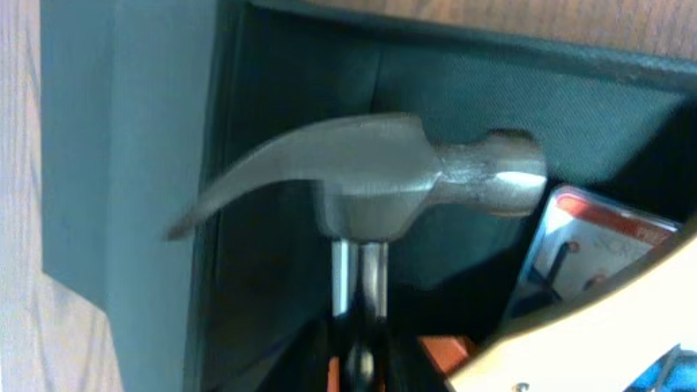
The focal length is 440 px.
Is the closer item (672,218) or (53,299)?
(672,218)

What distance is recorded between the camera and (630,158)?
13.5 centimetres

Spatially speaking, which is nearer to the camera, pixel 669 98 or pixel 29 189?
pixel 669 98

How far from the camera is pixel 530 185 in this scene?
3.23 inches

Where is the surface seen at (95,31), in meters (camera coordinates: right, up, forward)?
(-0.150, 0.097, 0.259)

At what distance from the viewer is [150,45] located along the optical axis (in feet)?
0.576

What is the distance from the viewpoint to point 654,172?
133 millimetres

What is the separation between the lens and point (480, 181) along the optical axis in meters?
0.079

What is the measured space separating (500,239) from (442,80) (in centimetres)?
6.2

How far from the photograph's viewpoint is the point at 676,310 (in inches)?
3.76

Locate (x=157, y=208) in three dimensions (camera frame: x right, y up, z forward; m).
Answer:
(-0.073, -0.005, 0.169)

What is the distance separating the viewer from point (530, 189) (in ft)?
0.272

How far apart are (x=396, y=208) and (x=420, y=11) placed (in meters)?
0.113

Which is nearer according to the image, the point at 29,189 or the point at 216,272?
the point at 216,272

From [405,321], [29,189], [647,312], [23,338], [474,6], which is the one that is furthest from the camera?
[23,338]

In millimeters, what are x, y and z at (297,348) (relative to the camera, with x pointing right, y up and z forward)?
(-9, -27, 78)

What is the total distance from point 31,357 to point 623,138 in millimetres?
442

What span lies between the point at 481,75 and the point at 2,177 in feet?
1.205

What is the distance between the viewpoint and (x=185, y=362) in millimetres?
142

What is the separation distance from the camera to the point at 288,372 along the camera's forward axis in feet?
0.227

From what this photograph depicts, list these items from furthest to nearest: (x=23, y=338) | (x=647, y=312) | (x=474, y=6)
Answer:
(x=23, y=338) → (x=474, y=6) → (x=647, y=312)

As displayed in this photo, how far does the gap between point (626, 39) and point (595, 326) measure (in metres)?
0.091

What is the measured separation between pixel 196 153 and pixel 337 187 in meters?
0.064
